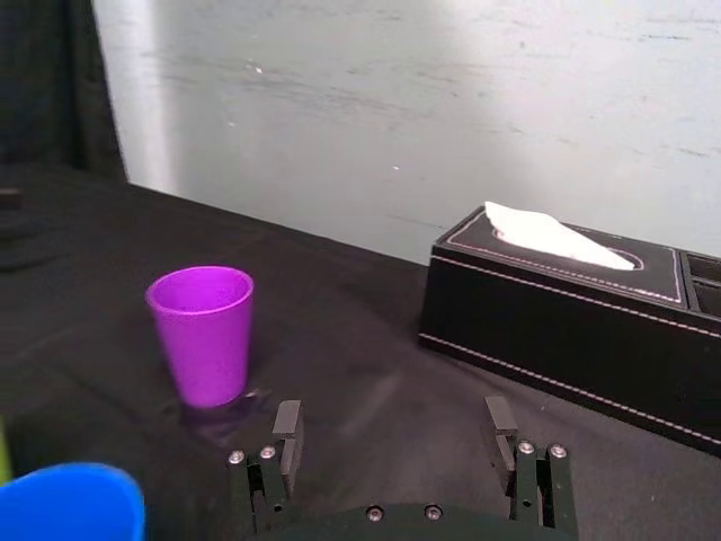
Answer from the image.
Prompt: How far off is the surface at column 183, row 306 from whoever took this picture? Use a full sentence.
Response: The distance from the camera to the surface at column 183, row 306 is 311 mm.

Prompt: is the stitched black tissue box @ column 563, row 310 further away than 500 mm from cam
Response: no

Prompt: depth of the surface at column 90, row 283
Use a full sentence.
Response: The surface at column 90, row 283 appears at a camera distance of 440 mm.

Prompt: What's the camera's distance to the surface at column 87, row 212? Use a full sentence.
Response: Looking through the camera, the surface at column 87, row 212 is about 614 mm away.

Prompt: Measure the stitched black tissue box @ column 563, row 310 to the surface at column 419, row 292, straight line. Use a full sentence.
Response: The direct distance between the stitched black tissue box @ column 563, row 310 and the surface at column 419, row 292 works out to 178 mm.

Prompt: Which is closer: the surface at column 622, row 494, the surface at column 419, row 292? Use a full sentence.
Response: Of the surface at column 419, row 292 and the surface at column 622, row 494, the one nearer the lens is the surface at column 622, row 494.

